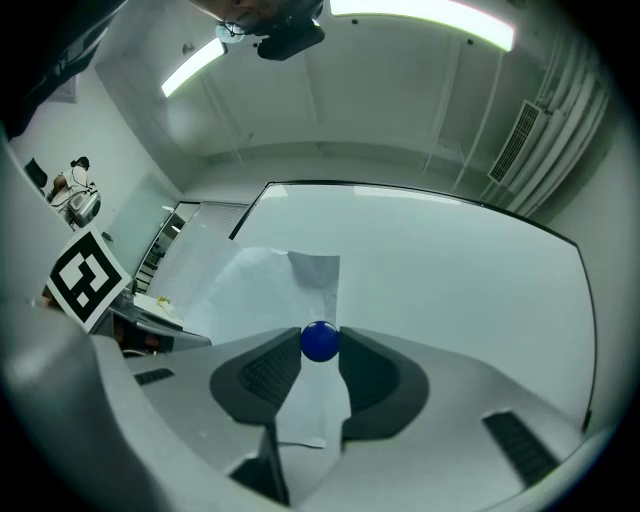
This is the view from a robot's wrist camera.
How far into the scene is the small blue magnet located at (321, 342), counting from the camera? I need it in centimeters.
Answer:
about 10.2 cm
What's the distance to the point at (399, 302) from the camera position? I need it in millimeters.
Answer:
about 213 mm
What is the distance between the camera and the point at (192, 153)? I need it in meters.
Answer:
about 2.175 m
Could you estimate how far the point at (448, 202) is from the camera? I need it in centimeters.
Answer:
about 28.4 cm
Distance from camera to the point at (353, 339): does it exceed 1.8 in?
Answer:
yep
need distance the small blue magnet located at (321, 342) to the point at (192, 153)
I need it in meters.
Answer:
about 3.933 m
